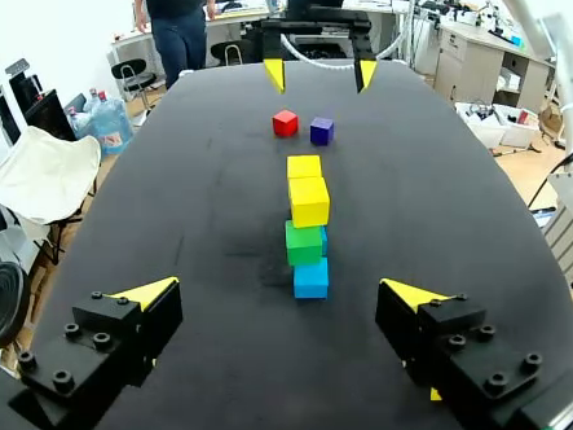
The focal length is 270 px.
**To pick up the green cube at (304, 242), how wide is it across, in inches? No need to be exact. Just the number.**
1

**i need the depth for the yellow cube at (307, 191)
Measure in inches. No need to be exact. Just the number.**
9

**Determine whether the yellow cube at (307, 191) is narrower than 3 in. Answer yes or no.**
yes

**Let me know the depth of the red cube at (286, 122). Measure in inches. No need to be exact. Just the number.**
17

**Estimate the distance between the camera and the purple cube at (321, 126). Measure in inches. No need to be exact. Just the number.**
16

